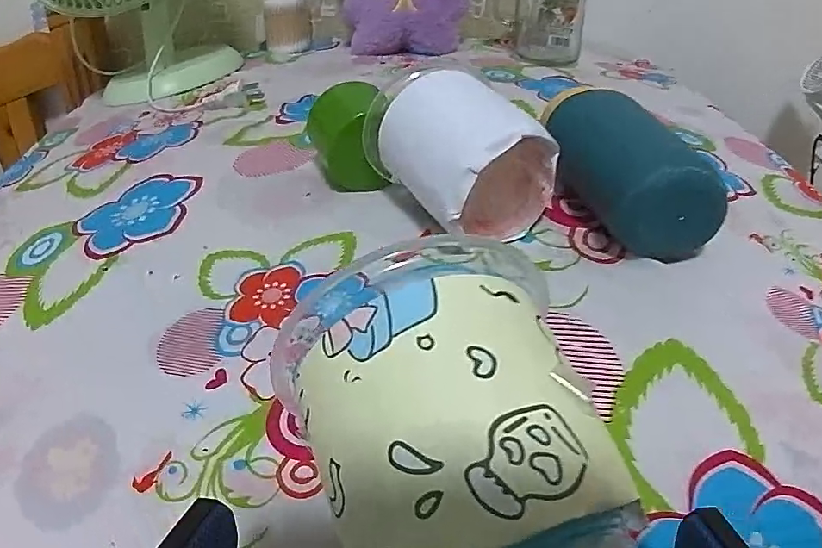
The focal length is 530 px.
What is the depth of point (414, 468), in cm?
9.0
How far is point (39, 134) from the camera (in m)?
0.549
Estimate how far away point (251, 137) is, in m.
0.343
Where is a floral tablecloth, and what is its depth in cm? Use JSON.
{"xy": [43, 389], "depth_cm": 17.2}
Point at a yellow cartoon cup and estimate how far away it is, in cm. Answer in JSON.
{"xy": [457, 440], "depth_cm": 9.1}
